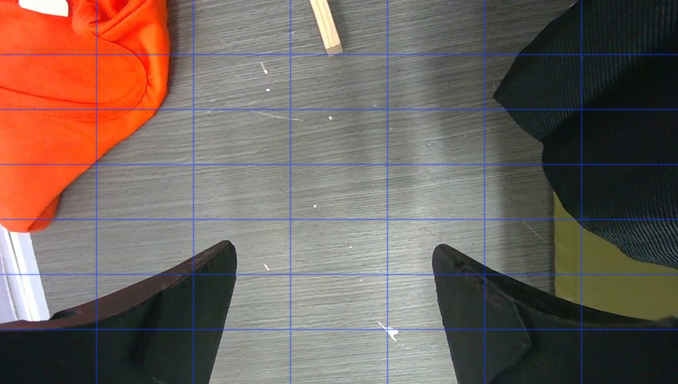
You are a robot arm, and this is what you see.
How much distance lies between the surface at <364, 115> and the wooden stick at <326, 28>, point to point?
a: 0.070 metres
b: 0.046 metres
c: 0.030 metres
a: 0.070 metres
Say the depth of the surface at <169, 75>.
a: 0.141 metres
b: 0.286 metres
b: 0.286 metres
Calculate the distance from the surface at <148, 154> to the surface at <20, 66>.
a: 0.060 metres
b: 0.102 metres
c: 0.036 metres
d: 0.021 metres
b: 0.102 metres
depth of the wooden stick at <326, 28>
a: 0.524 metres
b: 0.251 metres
b: 0.251 metres
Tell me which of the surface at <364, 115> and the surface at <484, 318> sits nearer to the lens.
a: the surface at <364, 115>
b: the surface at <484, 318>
b: the surface at <484, 318>
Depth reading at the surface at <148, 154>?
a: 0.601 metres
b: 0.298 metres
b: 0.298 metres
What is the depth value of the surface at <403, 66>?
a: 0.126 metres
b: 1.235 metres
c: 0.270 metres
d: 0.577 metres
c: 0.270 metres
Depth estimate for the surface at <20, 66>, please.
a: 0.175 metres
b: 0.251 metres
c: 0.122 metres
b: 0.251 metres
